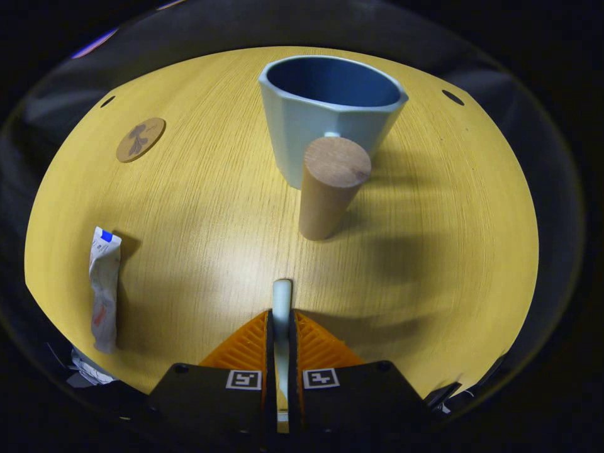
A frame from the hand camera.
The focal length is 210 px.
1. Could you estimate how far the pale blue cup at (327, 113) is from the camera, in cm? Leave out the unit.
7.3
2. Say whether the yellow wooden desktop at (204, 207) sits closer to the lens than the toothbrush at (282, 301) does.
Nope
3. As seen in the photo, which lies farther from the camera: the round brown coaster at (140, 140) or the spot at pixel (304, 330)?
round brown coaster at (140, 140)
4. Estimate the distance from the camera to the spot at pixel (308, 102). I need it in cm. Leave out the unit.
7.0
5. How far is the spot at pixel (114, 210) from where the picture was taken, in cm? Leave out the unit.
15.1
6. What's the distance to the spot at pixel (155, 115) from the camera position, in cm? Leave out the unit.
19.3
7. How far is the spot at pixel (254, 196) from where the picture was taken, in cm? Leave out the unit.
16.2
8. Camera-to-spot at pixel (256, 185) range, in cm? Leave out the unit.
16.5
